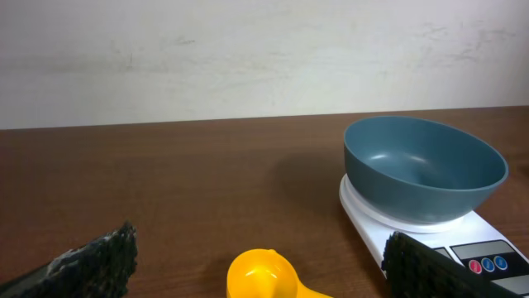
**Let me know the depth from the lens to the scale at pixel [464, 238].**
29.3 centimeters or so.

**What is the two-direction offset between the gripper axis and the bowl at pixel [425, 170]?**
Go 22.2 centimeters right and 11.6 centimeters down.

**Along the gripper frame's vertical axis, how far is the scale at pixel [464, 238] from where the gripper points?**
Shift 14.6 centimeters down.

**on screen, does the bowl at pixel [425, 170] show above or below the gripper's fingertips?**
The bowl at pixel [425, 170] appears above the gripper's fingertips in the frame.

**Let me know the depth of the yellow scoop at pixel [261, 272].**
25.3 centimeters or so.

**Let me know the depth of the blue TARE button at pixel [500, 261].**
27.2 centimeters or so.

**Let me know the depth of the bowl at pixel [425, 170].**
36.9 centimeters or so.

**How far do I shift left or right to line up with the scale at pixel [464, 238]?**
Roughly 22.0 centimeters right.

